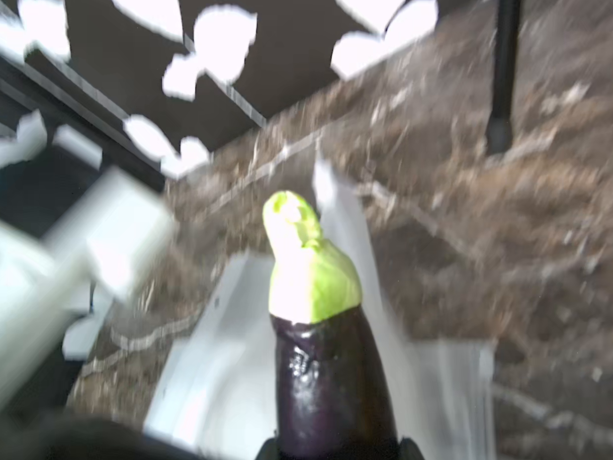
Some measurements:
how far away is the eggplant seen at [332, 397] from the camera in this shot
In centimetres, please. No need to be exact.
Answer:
7 cm
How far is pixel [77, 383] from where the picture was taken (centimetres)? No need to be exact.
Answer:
51 cm
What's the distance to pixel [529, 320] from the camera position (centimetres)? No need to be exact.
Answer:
17 cm
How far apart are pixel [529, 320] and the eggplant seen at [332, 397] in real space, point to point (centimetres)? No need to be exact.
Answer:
15 cm
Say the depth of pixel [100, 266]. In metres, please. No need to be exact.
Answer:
0.11 m
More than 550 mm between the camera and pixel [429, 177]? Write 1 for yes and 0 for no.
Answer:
0
